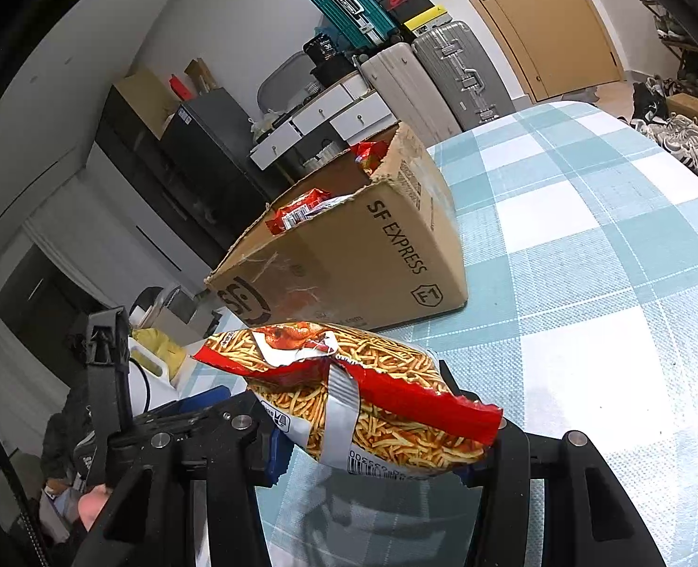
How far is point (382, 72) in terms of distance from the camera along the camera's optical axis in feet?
4.096

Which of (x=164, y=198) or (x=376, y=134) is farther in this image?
(x=164, y=198)

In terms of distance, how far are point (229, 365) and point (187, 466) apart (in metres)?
0.035

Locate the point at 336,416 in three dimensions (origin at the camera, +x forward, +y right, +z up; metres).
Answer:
(0.072, -0.004, -0.036)

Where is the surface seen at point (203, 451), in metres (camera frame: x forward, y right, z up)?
(0.067, -0.044, -0.048)

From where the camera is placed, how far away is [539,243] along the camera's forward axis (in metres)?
0.170

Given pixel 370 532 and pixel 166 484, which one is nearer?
pixel 166 484

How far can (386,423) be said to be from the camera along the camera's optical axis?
6.9cm

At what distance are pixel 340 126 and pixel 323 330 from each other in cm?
174.4

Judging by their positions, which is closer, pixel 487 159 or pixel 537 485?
pixel 537 485

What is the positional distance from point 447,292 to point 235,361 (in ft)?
0.425

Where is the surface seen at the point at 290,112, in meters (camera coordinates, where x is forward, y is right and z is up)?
(1.654, -0.403, 1.138)

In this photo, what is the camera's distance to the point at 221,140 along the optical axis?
1.739 metres

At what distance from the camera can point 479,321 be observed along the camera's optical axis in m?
0.163

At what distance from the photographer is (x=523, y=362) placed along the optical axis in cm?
12.6

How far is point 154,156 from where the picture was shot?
77.70 inches

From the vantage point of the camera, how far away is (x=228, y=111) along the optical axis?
1824mm

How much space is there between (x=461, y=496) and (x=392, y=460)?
7.0 centimetres

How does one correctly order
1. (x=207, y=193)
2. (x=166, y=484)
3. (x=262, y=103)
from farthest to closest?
(x=207, y=193), (x=262, y=103), (x=166, y=484)

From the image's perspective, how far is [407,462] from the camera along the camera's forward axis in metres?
0.065

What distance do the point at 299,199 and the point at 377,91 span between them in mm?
1479

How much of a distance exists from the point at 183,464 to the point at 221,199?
242.7 cm

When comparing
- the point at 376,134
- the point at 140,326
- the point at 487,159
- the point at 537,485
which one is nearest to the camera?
the point at 537,485
